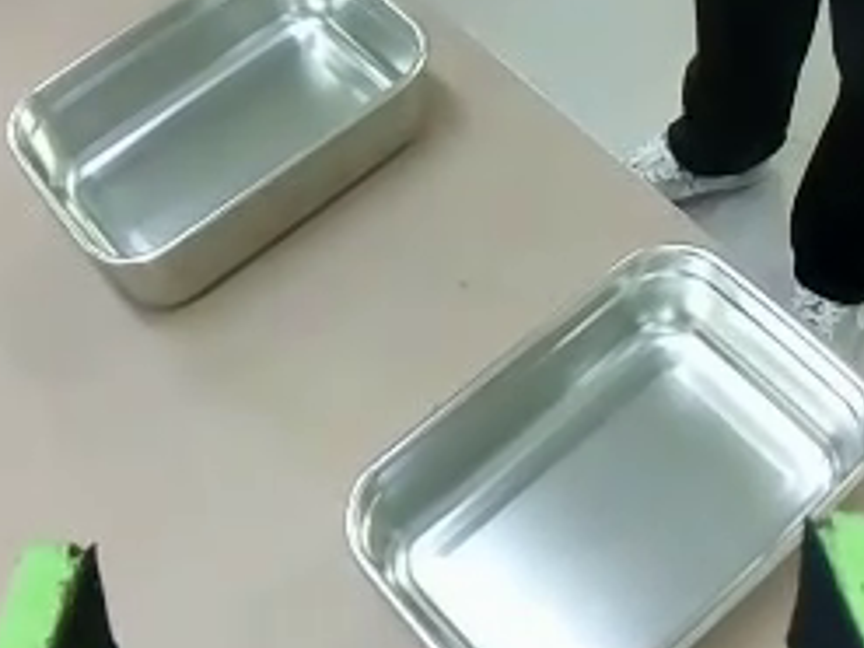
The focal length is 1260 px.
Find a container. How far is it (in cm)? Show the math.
Location: (638, 467)
Edge pixels: (507, 356), (726, 607)
Span in the image = sqrt((726 - 507)**2 + (607 - 356)**2) = 333 px
True span ~ 13.0 cm
Depth = focal length * true span / span in the image = 1260 * 13.0 / 333 = 49.2 cm
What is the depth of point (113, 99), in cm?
62.0
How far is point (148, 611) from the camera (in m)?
0.498
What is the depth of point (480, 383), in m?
0.473
